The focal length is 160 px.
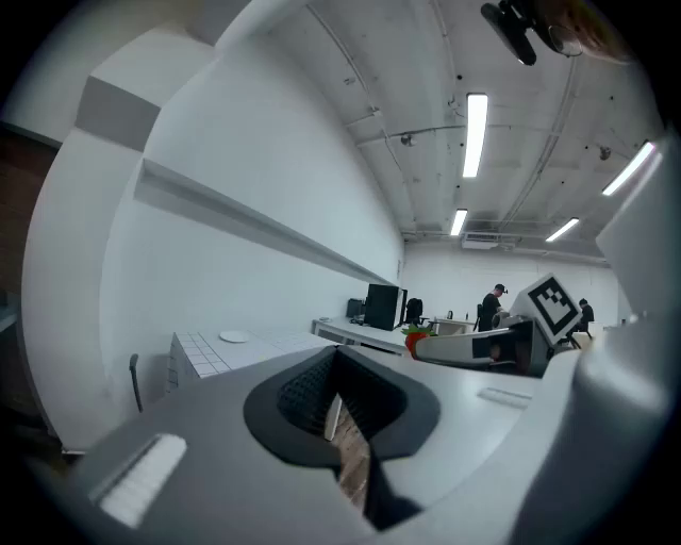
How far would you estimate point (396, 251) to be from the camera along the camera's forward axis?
12.856ft

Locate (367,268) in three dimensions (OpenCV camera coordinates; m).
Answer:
(0.417, -0.015, 2.319)

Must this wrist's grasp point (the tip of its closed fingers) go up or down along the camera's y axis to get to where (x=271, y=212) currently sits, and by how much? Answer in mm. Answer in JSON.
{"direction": "up", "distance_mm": 413}

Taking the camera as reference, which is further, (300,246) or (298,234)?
(300,246)

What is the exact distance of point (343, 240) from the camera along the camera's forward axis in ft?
5.54

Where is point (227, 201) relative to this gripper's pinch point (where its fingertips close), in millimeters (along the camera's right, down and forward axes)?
(-624, -429, 631)

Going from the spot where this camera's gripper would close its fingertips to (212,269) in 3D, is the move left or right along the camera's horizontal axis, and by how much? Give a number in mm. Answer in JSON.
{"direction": "left", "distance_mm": 734}

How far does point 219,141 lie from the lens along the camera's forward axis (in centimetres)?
57.9

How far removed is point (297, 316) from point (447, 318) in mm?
4050

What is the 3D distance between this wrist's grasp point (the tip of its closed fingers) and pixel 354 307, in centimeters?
208.1

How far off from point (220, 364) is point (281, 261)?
0.85m

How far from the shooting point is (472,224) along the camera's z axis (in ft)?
11.40

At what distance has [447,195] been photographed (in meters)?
2.72

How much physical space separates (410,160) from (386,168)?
1.355 feet

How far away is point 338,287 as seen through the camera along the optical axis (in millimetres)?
1945

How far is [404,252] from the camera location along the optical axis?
4969 mm

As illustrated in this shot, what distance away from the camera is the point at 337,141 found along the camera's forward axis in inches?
57.68

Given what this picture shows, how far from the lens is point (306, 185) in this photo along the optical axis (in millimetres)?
1170

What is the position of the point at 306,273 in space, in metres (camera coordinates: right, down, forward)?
(-0.297, 0.030, 1.462)

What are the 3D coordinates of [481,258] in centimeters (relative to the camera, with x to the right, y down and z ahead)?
(433.8, -35.5, 394.4)

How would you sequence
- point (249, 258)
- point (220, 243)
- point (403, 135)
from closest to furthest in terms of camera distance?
point (220, 243), point (249, 258), point (403, 135)

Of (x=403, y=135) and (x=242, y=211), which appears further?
(x=403, y=135)

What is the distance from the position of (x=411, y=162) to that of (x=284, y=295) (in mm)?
2684

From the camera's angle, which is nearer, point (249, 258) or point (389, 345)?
point (249, 258)

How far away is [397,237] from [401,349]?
3.34m

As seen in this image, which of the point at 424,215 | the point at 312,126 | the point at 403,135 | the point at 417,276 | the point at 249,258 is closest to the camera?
the point at 249,258

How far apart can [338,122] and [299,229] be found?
4.745 feet
